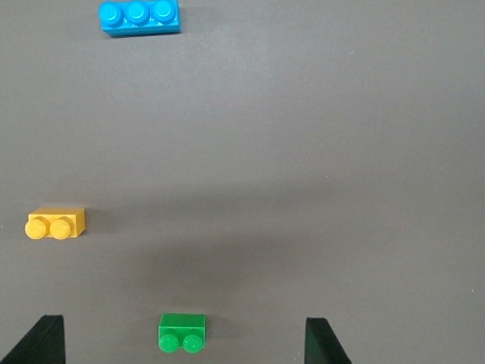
Input: After rotating this photo by 180 degrees, is the yellow block at pixel (57, 222) to the right or left of the blue three-stud brick at pixel (137, 16)?
Output: Right
Input: Which direction would be a mistaken instruction for sliding from the green brick at pixel (180, 330) over to the yellow block at pixel (57, 222) in this image, left or right?
Output: Right
Input: From the camera's view, which way would the blue three-stud brick at pixel (137, 16) have to be slid to move it away from the gripper, left or right?
Output: Left
Input: If y coordinates were measured upward from the bottom edge of the photo, which of the blue three-stud brick at pixel (137, 16) or the green brick at pixel (180, 330) would have the larger y?
Output: The blue three-stud brick
